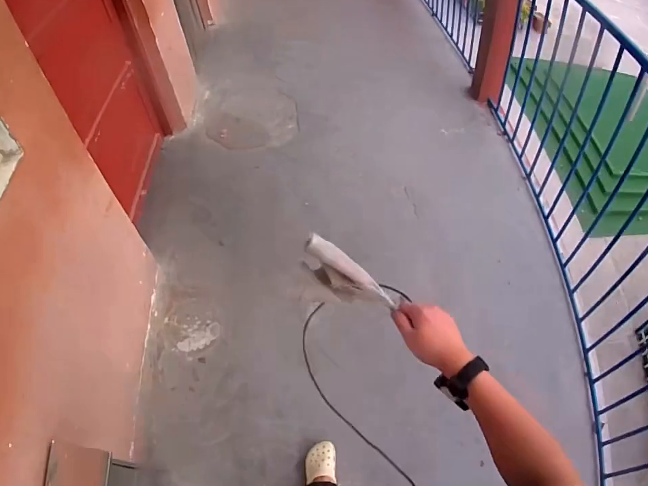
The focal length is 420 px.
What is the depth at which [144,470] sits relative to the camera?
3.520ft

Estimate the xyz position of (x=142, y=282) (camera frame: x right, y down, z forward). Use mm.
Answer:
(-734, 160, 1580)

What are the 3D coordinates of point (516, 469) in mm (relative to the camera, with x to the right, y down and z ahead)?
(247, 267, 417)

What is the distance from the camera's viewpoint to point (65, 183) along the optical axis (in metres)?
1.061

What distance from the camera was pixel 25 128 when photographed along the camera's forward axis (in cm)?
85.6

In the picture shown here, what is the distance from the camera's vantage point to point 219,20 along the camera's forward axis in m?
2.799

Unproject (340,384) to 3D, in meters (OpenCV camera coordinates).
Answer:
(0.070, 0.519, 1.489)

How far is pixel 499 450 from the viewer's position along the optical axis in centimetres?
45.3

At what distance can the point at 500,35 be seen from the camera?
1.942 m

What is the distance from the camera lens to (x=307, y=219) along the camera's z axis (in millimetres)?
1841

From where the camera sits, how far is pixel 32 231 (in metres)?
0.904

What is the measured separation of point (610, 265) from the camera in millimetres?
5895

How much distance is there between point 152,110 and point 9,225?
1.373 m
